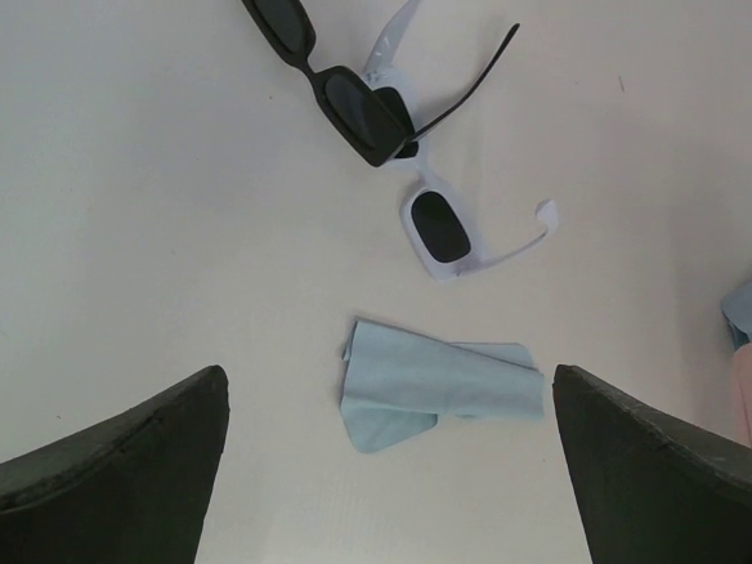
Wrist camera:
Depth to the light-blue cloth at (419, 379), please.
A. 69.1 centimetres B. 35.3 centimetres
B
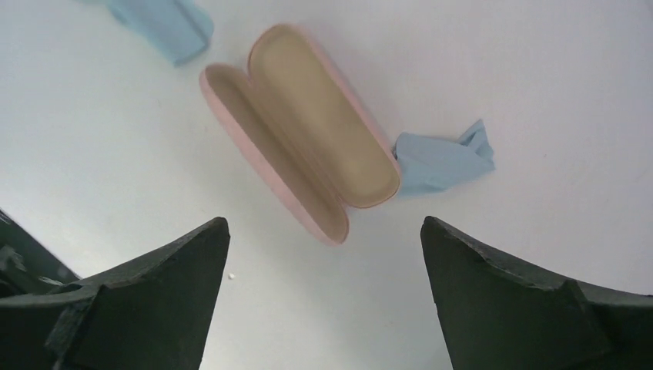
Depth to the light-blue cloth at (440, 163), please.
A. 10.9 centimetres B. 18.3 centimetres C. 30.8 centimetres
C
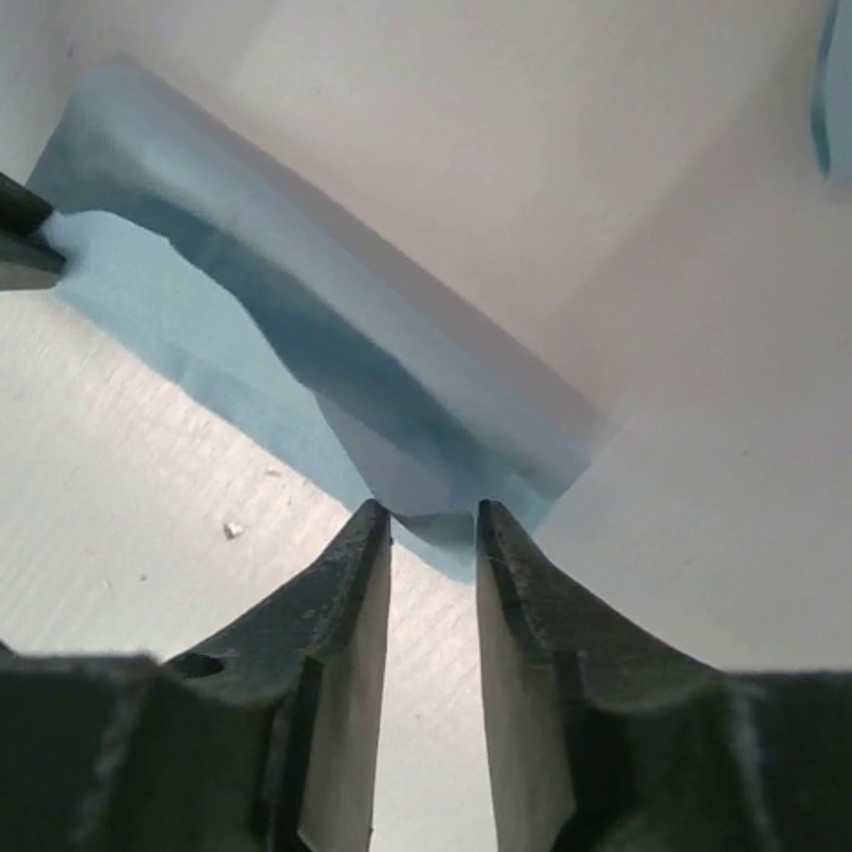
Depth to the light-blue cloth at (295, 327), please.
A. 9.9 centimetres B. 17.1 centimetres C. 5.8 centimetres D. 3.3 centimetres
B
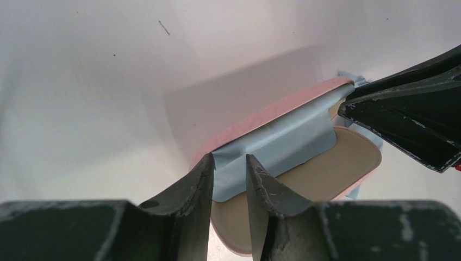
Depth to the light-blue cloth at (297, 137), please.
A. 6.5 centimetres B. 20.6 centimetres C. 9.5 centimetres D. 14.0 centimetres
B
